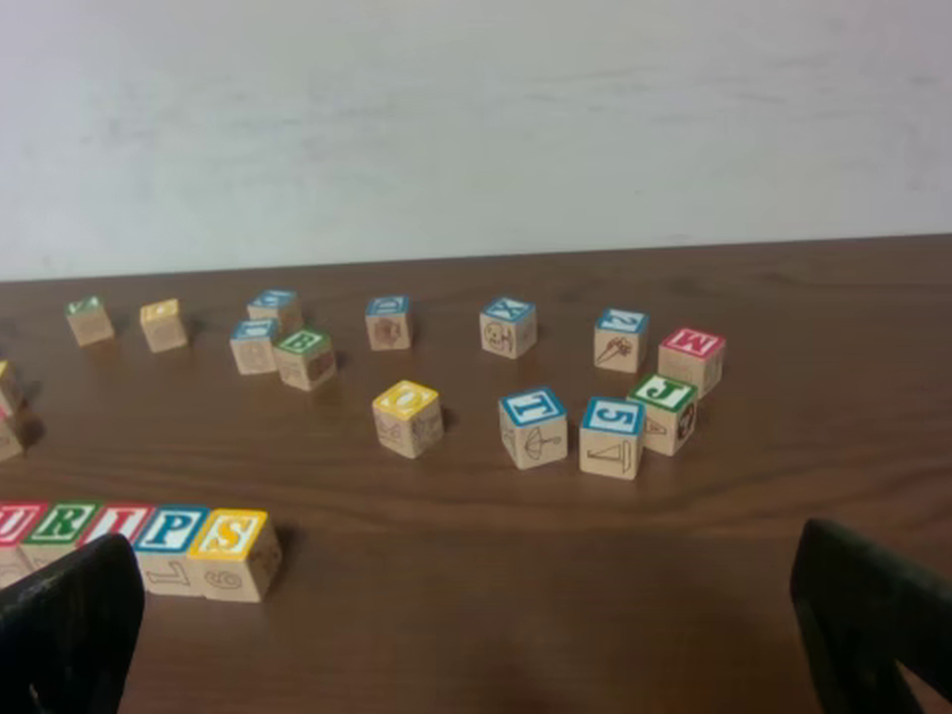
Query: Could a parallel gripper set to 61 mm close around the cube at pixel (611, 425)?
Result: Yes
